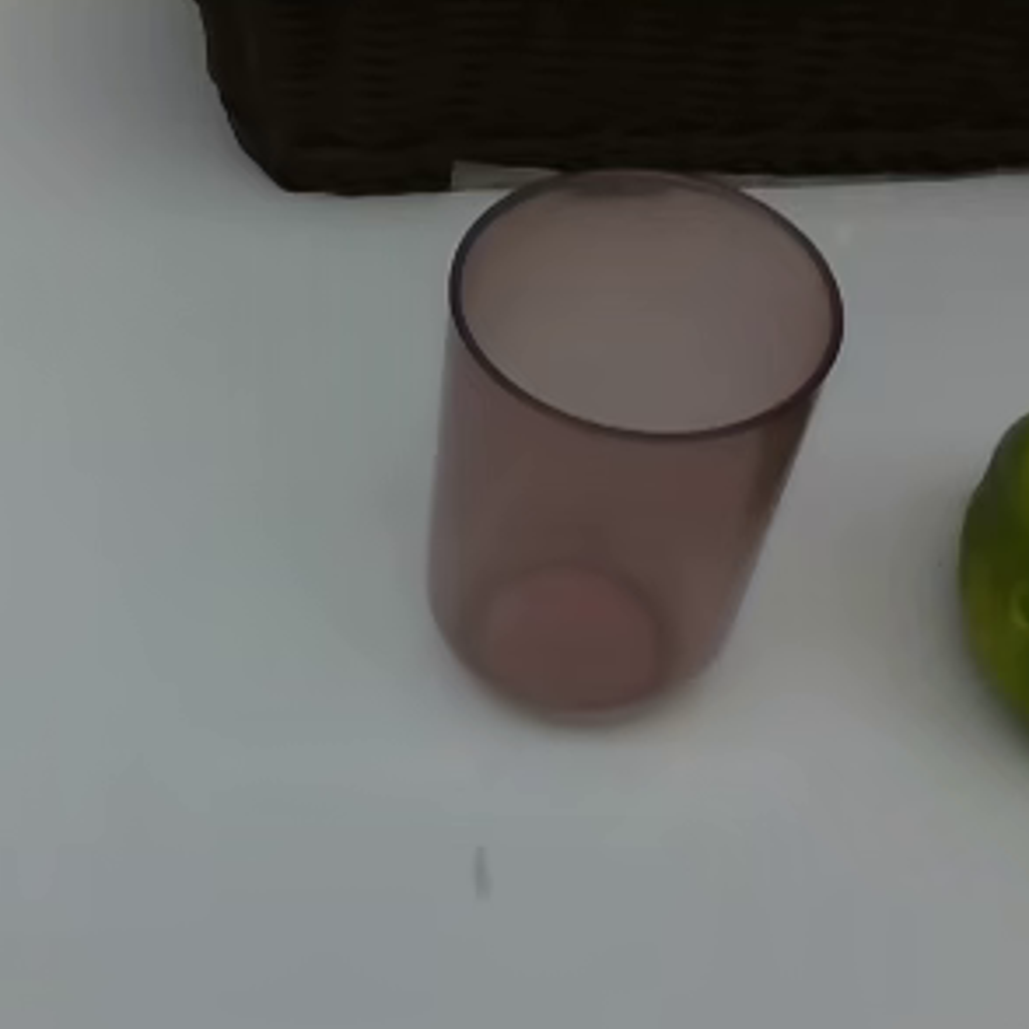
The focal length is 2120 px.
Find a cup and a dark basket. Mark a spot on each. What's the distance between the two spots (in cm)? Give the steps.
Cup: pixel (621, 439), depth ≈ 35.5 cm
Dark basket: pixel (701, 33), depth ≈ 48.5 cm
Difference across the image ≈ 11.2 cm
Depth difference = 48.5 − 35.5 = 13.0 cm
Total distance = √(difference across the image² + depth difference²) = √(11.2² + 13.0²) = 17.2 cm
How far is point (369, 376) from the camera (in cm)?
49.9
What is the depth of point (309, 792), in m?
0.428
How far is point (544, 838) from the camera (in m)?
0.423
